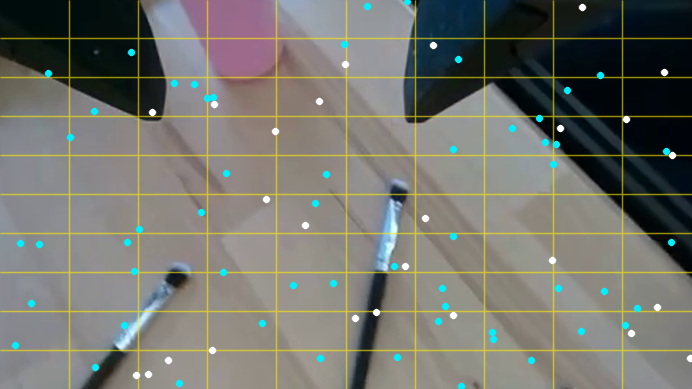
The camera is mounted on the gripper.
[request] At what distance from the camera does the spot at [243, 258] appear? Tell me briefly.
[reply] Somewhere near 26.1 centimeters.
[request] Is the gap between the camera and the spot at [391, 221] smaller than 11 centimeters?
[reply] no
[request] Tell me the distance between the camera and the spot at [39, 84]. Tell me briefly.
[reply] 29.9 centimeters.
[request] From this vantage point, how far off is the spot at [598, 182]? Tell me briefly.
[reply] Approximately 27.3 centimeters.
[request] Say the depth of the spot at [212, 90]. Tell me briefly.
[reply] I'd estimate 29.5 centimeters.
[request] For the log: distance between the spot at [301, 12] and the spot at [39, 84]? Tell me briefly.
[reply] Roughly 18.1 centimeters.
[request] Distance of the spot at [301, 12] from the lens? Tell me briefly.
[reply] The depth is 31.3 centimeters.
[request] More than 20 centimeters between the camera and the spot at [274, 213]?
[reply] yes
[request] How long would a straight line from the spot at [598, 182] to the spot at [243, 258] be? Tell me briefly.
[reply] Estimated: 20.5 centimeters.
